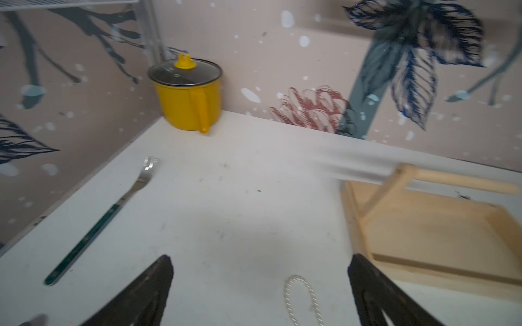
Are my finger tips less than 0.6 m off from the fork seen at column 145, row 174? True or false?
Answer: true
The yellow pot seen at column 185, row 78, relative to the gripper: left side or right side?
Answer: left
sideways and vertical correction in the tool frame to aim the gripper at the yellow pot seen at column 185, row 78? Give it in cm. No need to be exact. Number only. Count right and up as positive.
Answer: (-17, 5)
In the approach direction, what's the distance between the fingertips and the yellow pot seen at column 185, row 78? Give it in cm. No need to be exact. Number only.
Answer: 38
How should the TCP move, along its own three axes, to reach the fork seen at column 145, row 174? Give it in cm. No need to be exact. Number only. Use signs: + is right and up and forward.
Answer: (-23, -11, 26)
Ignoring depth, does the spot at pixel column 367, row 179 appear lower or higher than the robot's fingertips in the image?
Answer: higher
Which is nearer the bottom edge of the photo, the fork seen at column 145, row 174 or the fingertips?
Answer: the fingertips
